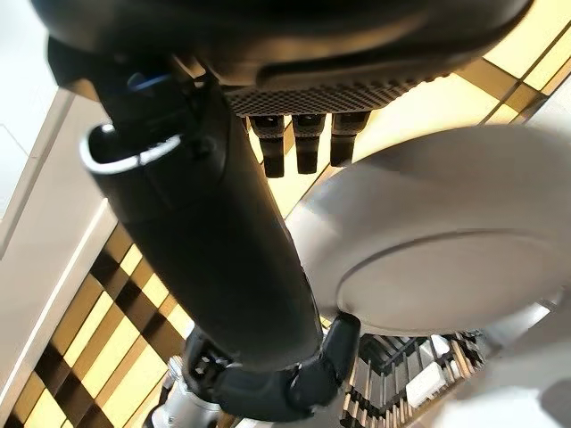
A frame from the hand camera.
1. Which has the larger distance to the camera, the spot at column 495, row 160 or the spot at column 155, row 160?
The spot at column 495, row 160
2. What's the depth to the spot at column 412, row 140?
4.8 inches
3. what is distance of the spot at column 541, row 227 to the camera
5.6 inches
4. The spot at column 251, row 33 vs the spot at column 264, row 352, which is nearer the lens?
The spot at column 251, row 33
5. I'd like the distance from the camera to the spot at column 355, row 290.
7.1 inches
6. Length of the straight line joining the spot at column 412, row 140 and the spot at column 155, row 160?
4.4 inches
